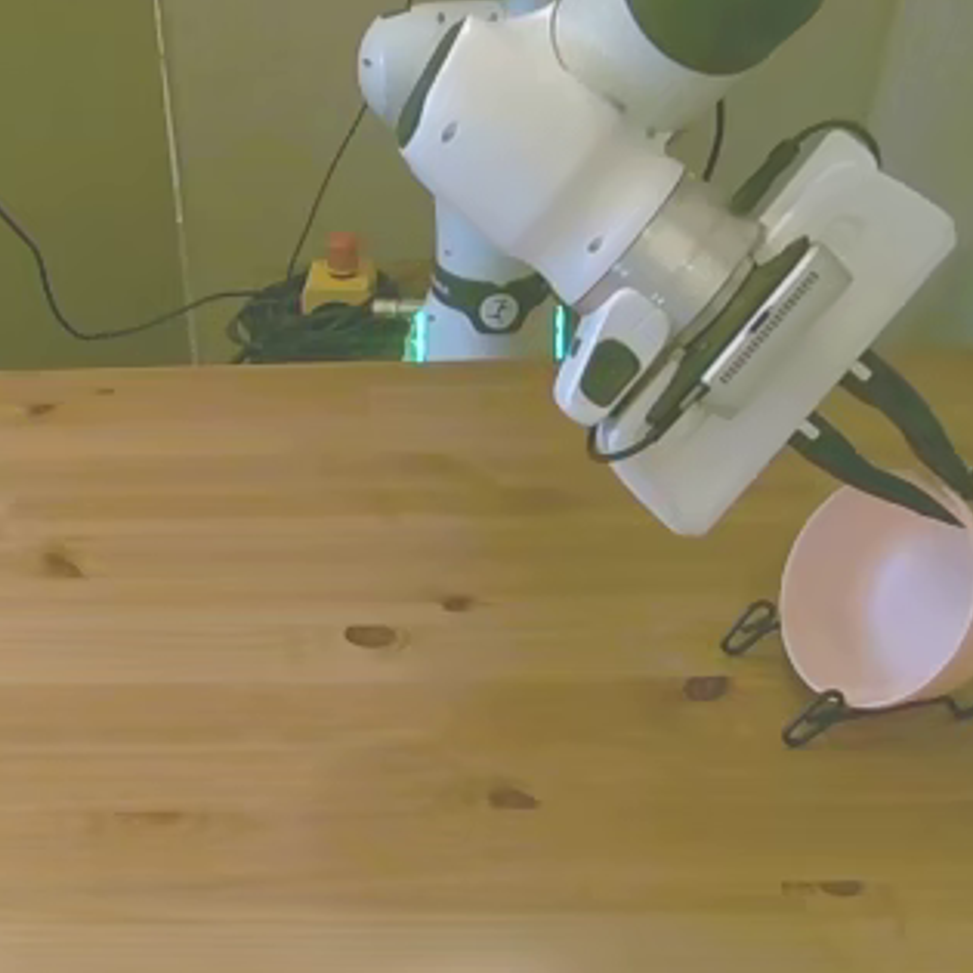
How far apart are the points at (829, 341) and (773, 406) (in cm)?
4.0
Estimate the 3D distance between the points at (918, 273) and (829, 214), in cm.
5.1
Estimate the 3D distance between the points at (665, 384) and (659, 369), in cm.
0.8
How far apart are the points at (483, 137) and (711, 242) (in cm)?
11.6
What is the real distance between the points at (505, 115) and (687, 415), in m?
0.171
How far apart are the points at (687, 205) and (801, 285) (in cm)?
7.2
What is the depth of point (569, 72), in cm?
60.5
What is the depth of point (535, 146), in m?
0.564
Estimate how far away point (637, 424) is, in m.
0.596
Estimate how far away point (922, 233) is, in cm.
57.5
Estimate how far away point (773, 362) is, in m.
0.592
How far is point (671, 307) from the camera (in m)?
0.570
